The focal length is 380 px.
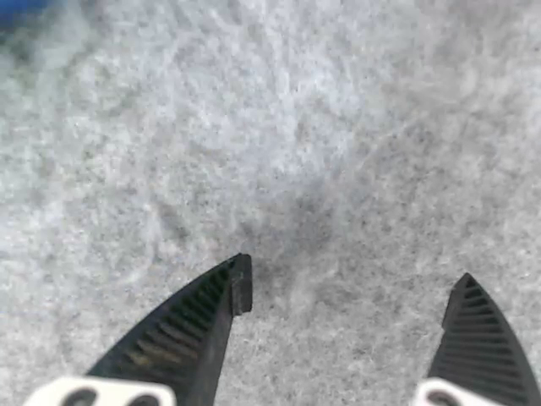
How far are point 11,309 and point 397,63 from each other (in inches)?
5.60

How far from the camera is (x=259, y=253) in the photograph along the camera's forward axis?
0.125 meters

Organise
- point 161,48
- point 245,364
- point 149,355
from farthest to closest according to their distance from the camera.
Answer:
point 245,364 → point 161,48 → point 149,355

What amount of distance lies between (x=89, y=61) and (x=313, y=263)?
0.091 m

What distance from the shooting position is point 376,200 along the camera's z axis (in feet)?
0.413

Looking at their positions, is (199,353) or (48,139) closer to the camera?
(199,353)

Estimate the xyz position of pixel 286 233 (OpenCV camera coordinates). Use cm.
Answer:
(0.3, 1.0, 12.4)

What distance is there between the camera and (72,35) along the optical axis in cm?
10.6

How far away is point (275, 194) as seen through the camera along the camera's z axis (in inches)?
4.79

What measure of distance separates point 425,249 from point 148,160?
95 millimetres

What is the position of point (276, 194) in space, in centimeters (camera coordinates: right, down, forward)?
(-0.1, -0.3, 12.2)

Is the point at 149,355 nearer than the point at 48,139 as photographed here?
Yes

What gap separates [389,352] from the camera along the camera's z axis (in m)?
0.137

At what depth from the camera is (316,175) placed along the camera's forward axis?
12.2 centimetres

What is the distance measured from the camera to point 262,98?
11.5 cm

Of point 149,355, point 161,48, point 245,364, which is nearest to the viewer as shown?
point 149,355

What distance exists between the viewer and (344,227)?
126 millimetres

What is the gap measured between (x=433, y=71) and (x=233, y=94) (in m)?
0.063

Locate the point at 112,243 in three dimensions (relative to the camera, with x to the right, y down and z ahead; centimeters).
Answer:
(-5.1, 1.2, 11.8)

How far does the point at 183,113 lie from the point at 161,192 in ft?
0.081

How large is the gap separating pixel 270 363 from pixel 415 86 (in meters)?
0.103

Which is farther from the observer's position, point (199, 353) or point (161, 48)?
point (161, 48)

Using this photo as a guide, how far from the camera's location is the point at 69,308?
0.396 feet
